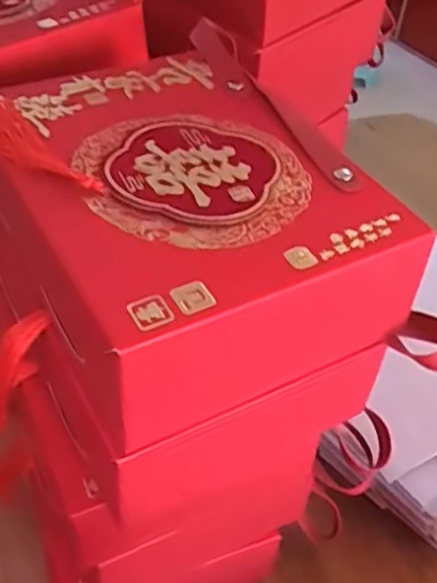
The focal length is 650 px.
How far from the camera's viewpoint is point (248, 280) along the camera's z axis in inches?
8.79

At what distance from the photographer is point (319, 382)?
282mm

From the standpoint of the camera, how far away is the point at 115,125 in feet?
0.952

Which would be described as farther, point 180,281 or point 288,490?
point 288,490

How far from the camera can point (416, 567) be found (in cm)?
45.9

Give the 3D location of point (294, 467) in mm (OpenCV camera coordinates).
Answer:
(40, 92, 342)

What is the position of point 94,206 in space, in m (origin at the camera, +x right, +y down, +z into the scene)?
(-0.046, -0.032, 0.248)

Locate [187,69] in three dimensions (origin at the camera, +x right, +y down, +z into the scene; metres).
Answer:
(-0.016, -0.112, 0.333)

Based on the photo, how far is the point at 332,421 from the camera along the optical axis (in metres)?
0.320

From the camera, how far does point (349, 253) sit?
239 millimetres

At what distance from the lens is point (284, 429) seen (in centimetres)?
30.2

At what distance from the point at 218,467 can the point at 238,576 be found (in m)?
0.168

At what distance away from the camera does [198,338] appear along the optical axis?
0.214 m

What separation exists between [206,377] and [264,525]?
186 mm

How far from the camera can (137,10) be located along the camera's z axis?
40.1cm

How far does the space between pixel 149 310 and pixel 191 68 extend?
17.1 centimetres

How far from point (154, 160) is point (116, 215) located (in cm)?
3.8

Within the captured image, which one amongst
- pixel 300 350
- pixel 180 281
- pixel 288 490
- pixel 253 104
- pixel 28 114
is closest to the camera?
pixel 180 281

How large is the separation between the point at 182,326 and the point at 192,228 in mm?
47

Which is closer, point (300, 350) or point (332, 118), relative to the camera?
point (300, 350)

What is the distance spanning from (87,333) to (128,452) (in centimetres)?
4.8

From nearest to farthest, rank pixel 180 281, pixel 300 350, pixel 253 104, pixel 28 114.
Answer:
pixel 180 281 < pixel 300 350 < pixel 28 114 < pixel 253 104

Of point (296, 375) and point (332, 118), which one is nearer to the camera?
point (296, 375)
